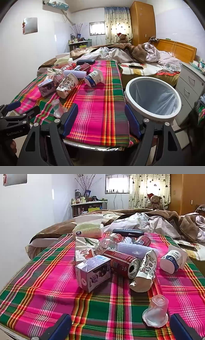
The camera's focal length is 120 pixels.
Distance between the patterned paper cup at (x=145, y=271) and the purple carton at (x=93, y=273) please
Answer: Roughly 98 millimeters in a straight line.
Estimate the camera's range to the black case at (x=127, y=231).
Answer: Close to 529 millimeters.
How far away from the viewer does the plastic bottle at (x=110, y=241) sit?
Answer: Roughly 354 millimeters.
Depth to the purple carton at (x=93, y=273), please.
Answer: Its depth is about 220 millimeters.
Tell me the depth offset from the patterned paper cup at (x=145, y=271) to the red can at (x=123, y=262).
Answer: The red can at (x=123, y=262) sits 36 millimeters further back.
